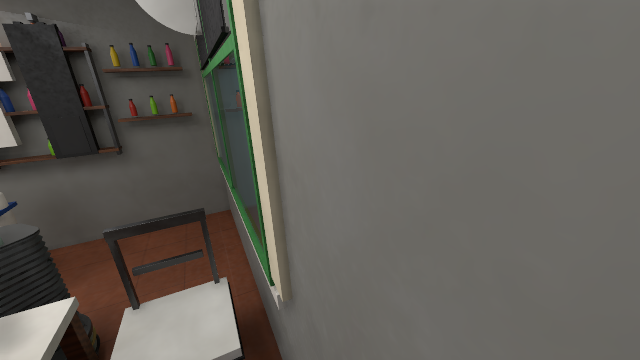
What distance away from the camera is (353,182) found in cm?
42.0

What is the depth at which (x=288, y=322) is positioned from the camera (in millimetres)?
1213

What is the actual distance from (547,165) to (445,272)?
14.9 centimetres

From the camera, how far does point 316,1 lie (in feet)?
1.37

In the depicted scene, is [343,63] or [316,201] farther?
[316,201]

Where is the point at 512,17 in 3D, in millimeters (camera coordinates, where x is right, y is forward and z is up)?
(130, 179, 110)

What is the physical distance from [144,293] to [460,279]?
109.12 inches

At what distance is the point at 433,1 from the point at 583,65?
130 mm

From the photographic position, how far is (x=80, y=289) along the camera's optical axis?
7.854ft

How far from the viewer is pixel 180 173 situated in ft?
11.13

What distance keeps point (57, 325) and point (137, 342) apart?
34.6 cm

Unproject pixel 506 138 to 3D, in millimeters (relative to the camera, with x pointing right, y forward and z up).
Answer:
(139, 198, 31)

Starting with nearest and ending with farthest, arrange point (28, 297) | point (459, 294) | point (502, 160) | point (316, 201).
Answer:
point (502, 160)
point (459, 294)
point (316, 201)
point (28, 297)

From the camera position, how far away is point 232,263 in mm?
2627

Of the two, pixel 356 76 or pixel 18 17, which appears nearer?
pixel 356 76

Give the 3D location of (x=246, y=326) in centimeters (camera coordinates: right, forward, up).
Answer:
(-53.2, 192.4, -106.0)

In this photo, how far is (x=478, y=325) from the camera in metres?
0.25

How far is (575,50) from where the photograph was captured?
0.505 ft

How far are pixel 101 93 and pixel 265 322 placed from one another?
2.80 m

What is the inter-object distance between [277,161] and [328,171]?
0.37m

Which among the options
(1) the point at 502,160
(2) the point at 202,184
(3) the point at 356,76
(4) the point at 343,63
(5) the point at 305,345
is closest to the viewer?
(1) the point at 502,160

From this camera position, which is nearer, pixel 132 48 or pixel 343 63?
pixel 343 63

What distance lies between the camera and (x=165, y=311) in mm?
1490
